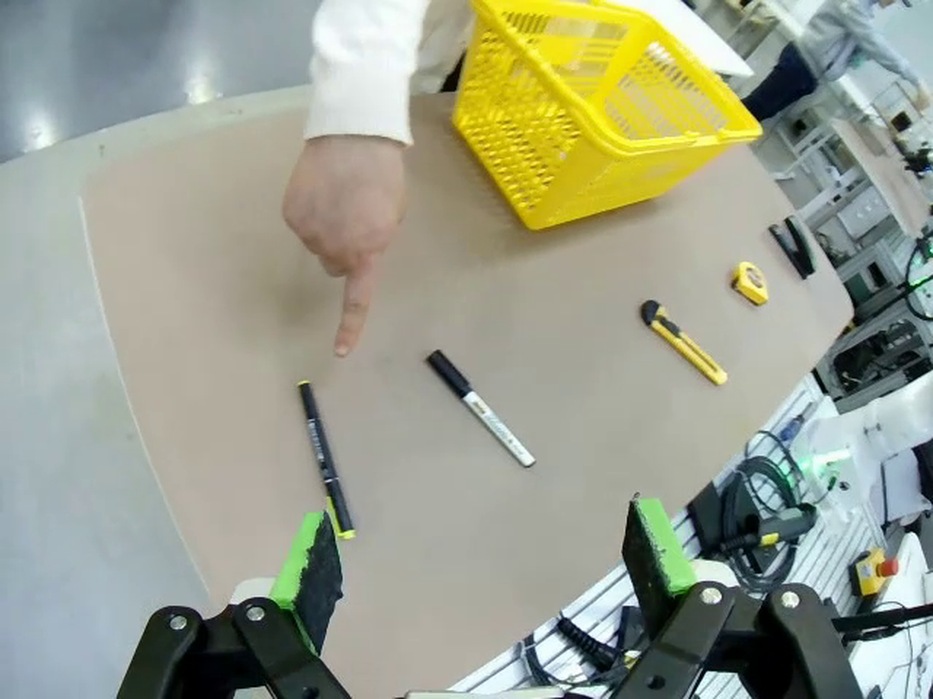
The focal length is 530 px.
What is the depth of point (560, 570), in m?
0.445
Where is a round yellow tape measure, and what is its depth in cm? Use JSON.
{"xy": [750, 283], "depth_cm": 70.4}
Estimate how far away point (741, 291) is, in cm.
70.9
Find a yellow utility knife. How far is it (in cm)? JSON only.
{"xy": [656, 319], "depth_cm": 60.6}
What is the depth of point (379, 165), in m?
0.341
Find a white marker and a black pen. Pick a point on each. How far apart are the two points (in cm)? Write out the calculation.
White marker: pixel (455, 379), depth: about 47.4 cm
Black pen: pixel (315, 428), depth: about 41.1 cm
Offset in the image plane: about 11.8 cm
Depth offset = 47.4 - 41.1 = 6.3 cm
Straight-line distance = sqrt(offset in the image plane^2 + depth offset^2) = sqrt(11.8^2 + 6.3^2) = 13.4 cm
